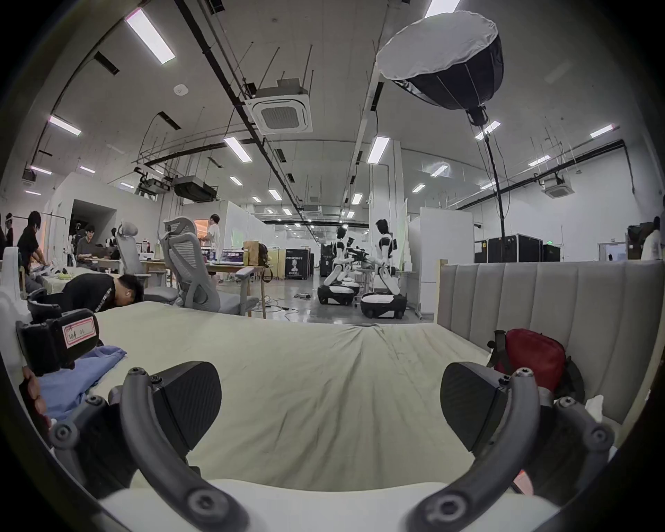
which of the point at (216, 122) and the point at (284, 166) does the camera see from farther away point at (284, 166)
what is distance of the point at (343, 229) to the camera
Answer in m. Leave out the unit. 4.01
What's the camera depth reading for the point at (434, 156) in m? Leave out the unit. 6.09
How far apart, point to point, are the point at (310, 195) and the point at (203, 221) in m? Leave out the unit. 4.85
The point at (307, 393) nearer to the lens than the point at (203, 221)? (yes/no) yes
What's the straight distance from the point at (434, 156) over to the point at (343, 229) in m? Leave out the unit. 5.37
